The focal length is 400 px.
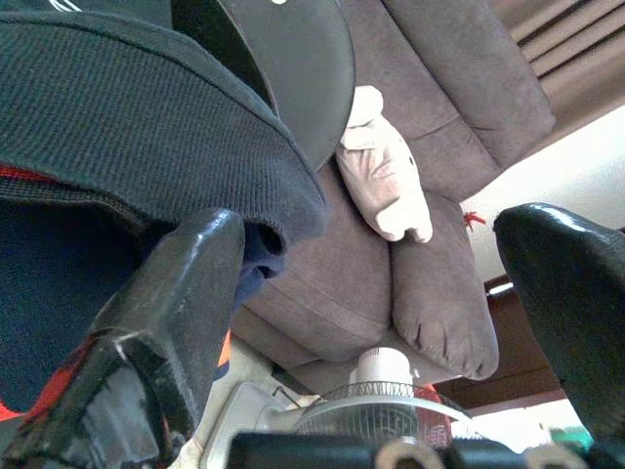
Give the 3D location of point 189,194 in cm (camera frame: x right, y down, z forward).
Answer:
(-3.4, -0.9, 10.8)

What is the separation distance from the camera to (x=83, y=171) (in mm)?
91

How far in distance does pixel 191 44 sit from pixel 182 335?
9.6 cm

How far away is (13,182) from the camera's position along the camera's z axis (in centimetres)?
8.7

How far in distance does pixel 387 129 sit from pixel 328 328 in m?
0.426

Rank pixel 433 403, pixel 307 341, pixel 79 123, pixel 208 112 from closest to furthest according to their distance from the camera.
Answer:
pixel 79 123, pixel 208 112, pixel 433 403, pixel 307 341

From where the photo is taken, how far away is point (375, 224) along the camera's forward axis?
31.64 inches

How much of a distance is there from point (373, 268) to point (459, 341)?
232 mm

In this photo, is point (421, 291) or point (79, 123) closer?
point (79, 123)

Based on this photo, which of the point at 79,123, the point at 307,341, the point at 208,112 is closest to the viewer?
the point at 79,123

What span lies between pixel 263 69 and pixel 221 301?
270 millimetres

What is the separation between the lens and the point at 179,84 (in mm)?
111

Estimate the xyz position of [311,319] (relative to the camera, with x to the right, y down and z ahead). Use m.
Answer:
(-0.005, 0.169, 0.729)

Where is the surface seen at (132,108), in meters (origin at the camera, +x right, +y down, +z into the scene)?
(-0.048, -0.031, 0.103)

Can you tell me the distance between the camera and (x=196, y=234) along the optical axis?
0.073 m

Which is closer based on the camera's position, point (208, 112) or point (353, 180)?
point (208, 112)

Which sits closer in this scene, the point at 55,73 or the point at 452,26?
the point at 55,73

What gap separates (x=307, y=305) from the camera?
2.328 feet

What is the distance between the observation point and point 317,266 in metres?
0.709

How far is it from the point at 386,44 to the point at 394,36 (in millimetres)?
29

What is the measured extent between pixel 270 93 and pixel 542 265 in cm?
25.9

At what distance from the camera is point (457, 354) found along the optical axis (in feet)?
2.640

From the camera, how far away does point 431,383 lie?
84.3 cm
